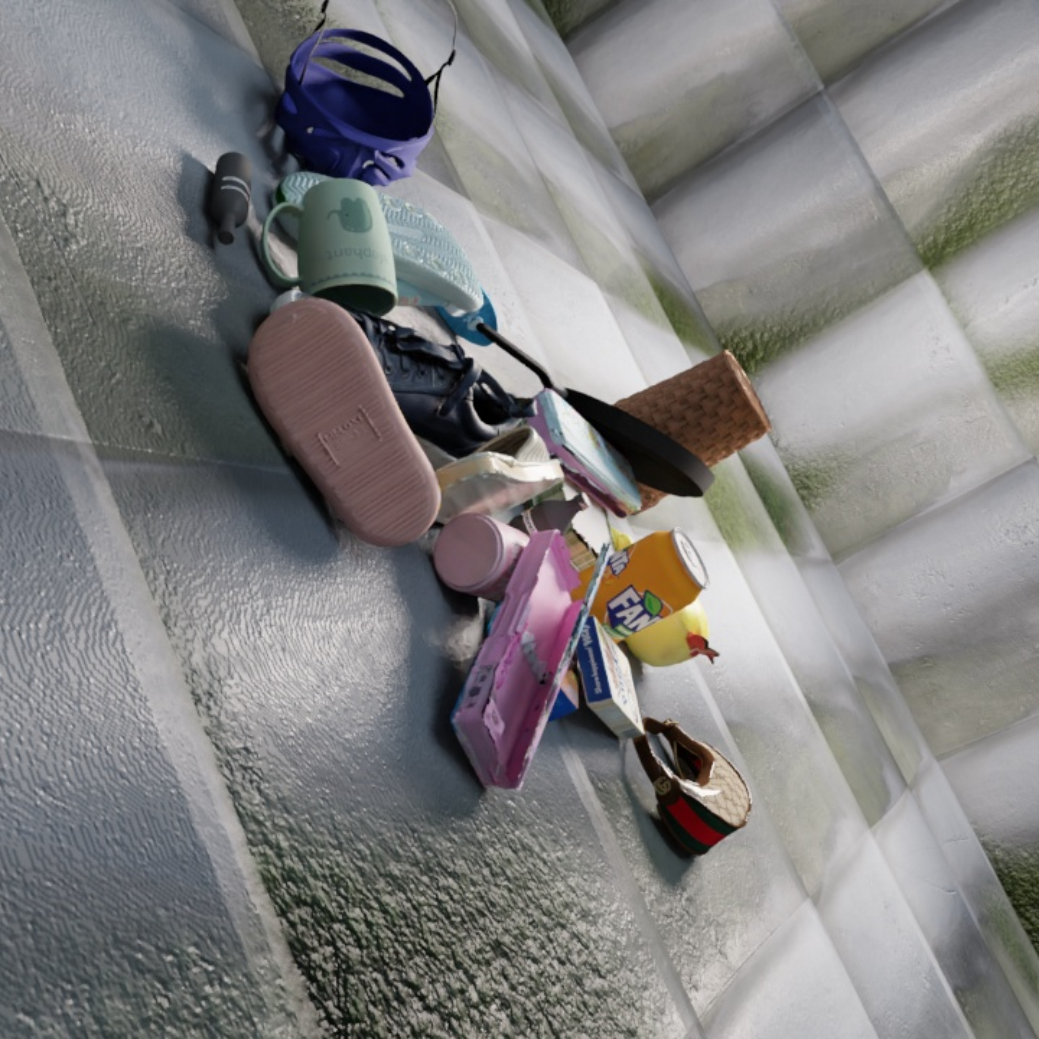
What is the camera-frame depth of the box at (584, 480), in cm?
143.2
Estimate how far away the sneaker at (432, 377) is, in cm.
112.1
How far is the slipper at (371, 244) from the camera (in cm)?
126.0
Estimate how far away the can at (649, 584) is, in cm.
129.7
